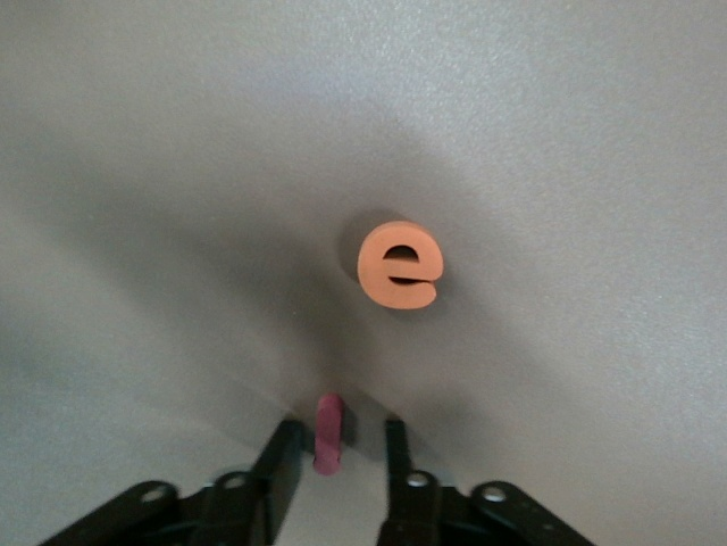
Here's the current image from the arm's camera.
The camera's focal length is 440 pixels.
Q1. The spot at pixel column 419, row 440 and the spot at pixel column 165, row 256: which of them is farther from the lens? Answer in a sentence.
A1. Seen from the camera, of the spot at pixel column 419, row 440 and the spot at pixel column 165, row 256 the further one is the spot at pixel column 419, row 440.

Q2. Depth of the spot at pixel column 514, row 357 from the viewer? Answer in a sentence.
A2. Measured from the camera, the spot at pixel column 514, row 357 is 5.7 inches away.

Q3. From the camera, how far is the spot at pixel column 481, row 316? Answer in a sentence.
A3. The estimated depth of the spot at pixel column 481, row 316 from the camera is 5.6 inches.

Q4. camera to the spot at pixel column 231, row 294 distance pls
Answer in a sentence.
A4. The depth at the spot at pixel column 231, row 294 is 5.4 inches.

